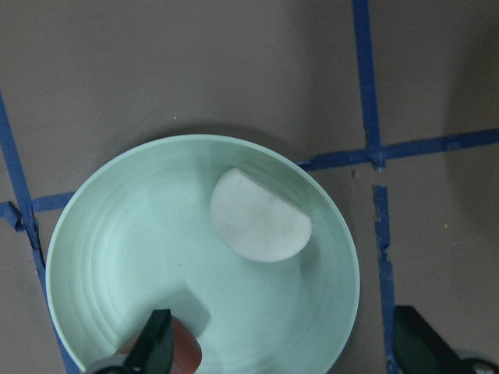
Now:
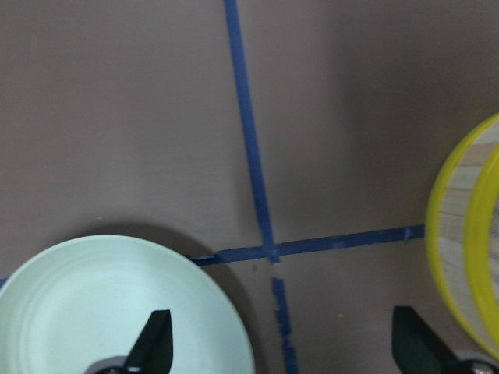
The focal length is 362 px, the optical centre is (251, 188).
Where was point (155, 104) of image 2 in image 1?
out of view
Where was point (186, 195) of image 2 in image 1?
[281, 89]
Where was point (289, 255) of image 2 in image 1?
[396, 160]
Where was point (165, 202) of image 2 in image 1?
[256, 98]
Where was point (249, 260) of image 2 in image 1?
[350, 166]
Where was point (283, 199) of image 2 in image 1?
[394, 94]
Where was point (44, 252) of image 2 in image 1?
[124, 155]
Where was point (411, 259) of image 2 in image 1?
out of view
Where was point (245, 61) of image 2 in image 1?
out of view
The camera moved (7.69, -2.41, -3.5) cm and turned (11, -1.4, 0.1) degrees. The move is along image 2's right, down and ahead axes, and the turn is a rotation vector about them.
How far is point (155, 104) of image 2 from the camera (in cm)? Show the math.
Same point in image 1: out of view, so can't triangulate
Depth ≈ 28.2 cm
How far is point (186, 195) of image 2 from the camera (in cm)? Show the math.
Same point in image 1: (281, 89)
Lens distortion: small
Corrected for the turn = (281, 89) rotated by (-11, 1.4, -0.1) degrees = (289, 161)
Disparity in x = 289 - 186 = 103 px
Pixels from centre = 289 - 251 = 38 px
Depth = (focal length · move right - pixels from centre · move ahead) / disparity = (362 · 7.69 - 38 · (-3.5)) / 103 = (2783.78 - (-133)) / 103 = 2916.78 / 103 = 28.3 cm
